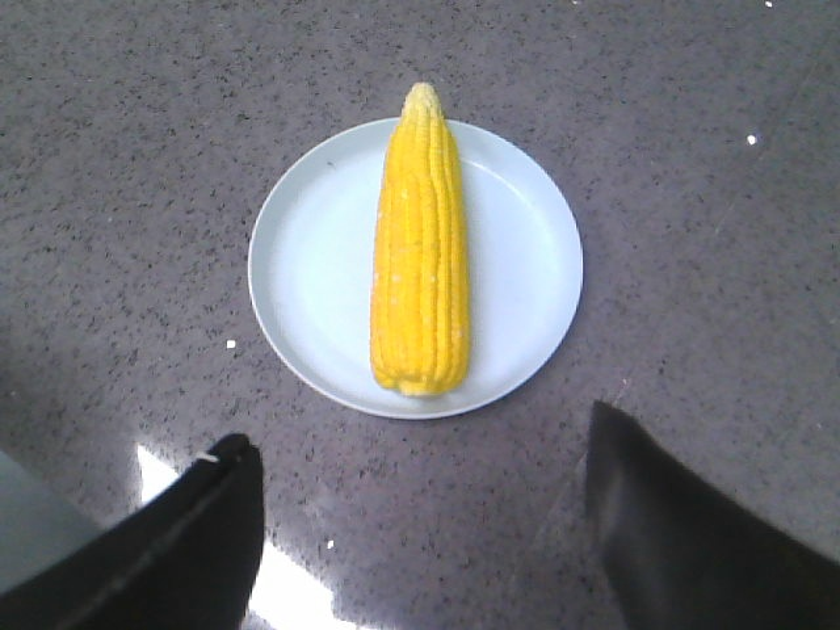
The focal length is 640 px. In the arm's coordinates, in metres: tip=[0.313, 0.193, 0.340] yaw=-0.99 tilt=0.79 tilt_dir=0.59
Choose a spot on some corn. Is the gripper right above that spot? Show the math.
Corn: pixel (421, 282)
Spot straight below the gripper: (437, 554)
Offset right in the image ~ -0.004 m
Offset up in the image ~ 0.122 m
Image right, in the arm's axes = (cos(yaw), sin(yaw)) = (cos(-0.99), sin(-0.99)) = (0.549, -0.836)
Image up, in the arm's axes = (-sin(yaw), cos(yaw)) = (0.836, 0.549)
Move = offset right * image right + offset up * image up = -0.004 * (0.549, -0.836) + 0.122 * (0.836, 0.549) = (0.100, 0.070) m
Goal = tip + move = (0.313, 0.193) + (0.100, 0.070) = (0.413, 0.263) m
Length of the move = sqrt(0.100**2 + 0.070**2) = 0.122 m
Lined up (within 0.02 m)? 0.122 >= 0.02, so no
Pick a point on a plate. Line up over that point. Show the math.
Plate: pixel (310, 255)
Spot straight below the gripper: (437, 554)
Offset right in the image ~ -0.068 m
Offset up in the image ~ 0.162 m
Image right, in the arm's axes = (cos(yaw), sin(yaw)) = (cos(-0.99), sin(-0.99)) = (0.549, -0.836)
Image up, in the arm's axes = (-sin(yaw), cos(yaw)) = (0.836, 0.549)
Move = offset right * image right + offset up * image up = -0.068 * (0.549, -0.836) + 0.162 * (0.836, 0.549) = (0.098, 0.146) m
Goal = tip + move = (0.313, 0.193) + (0.098, 0.146) = (0.411, 0.339) m
Length of the move = sqrt(0.098**2 + 0.146**2) = 0.176 m
Already lined up (within 0.02 m)? 0.176 >= 0.02, so no
